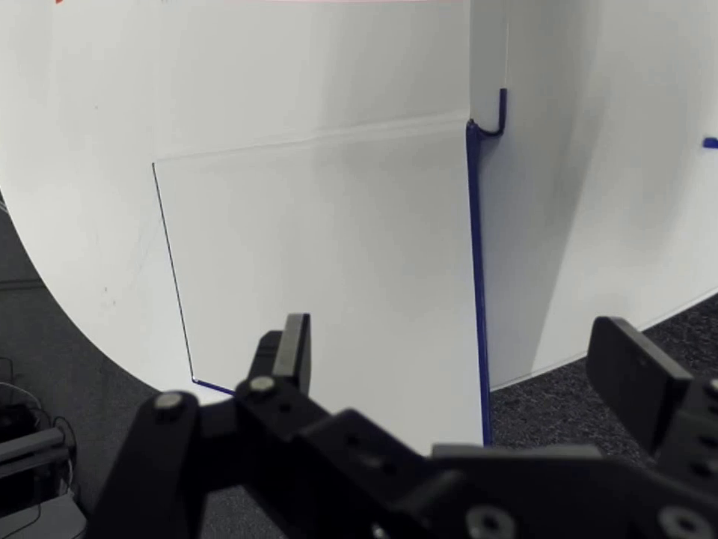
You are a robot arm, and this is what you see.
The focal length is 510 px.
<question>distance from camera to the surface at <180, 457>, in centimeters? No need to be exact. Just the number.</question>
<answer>9</answer>
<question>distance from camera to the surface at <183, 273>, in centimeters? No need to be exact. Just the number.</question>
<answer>39</answer>
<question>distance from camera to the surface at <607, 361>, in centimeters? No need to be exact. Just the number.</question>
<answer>15</answer>
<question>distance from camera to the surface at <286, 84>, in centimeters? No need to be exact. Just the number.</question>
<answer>30</answer>
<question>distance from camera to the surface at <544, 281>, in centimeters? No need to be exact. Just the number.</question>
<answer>24</answer>
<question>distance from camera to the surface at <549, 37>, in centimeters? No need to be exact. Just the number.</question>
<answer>23</answer>
